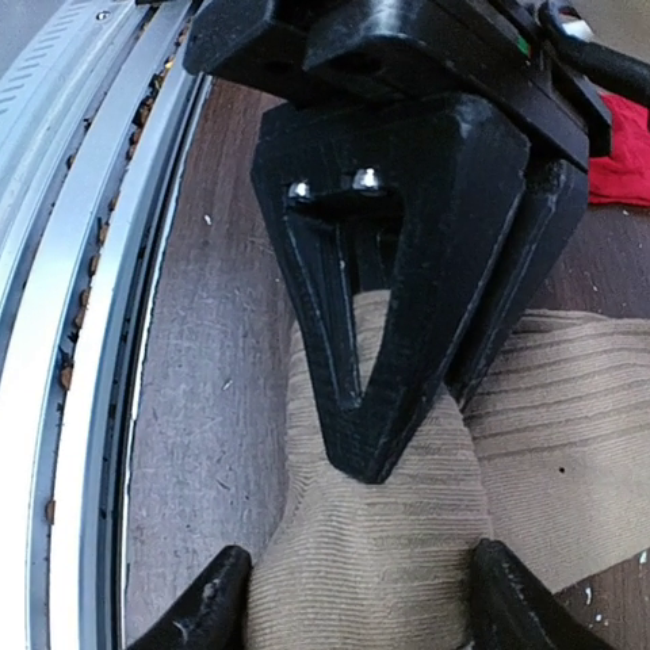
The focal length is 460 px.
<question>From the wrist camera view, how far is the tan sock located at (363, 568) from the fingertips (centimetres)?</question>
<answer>1.3 cm</answer>
